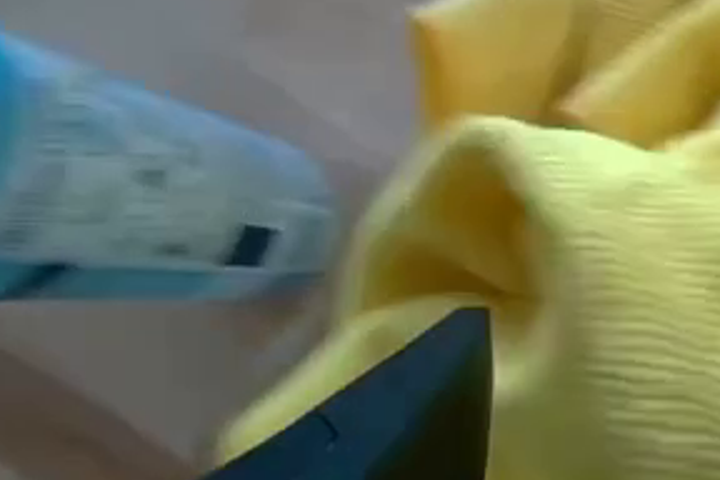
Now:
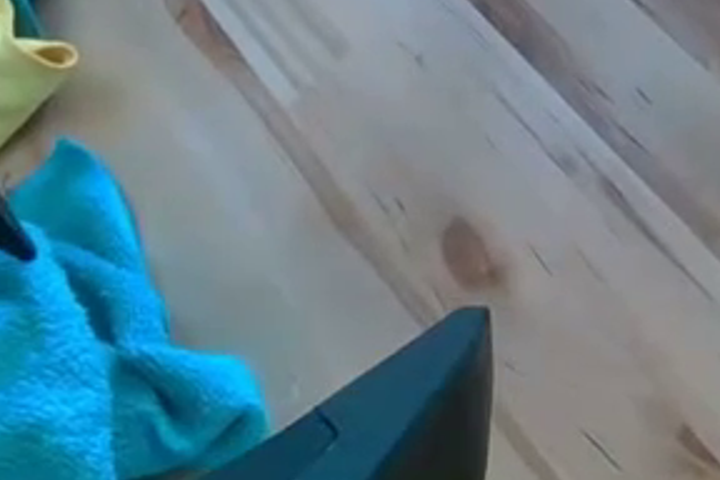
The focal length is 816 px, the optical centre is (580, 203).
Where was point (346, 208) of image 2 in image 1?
out of view
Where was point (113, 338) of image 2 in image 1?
out of view
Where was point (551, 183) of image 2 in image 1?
out of view
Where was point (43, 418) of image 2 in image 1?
out of view
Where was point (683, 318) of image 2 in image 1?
out of view
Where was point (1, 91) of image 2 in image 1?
out of view
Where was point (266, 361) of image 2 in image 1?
out of view
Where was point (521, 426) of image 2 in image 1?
out of view
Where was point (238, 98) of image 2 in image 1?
out of view
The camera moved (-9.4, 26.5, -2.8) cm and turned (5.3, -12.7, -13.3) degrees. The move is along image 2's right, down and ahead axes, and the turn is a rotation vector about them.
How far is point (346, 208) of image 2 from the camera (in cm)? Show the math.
Match in image 1: out of view, so can't triangulate
Estimated depth ≈ 32.2 cm
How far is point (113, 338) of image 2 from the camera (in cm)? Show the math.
Match in image 1: out of view, so can't triangulate
Estimated depth ≈ 30.1 cm
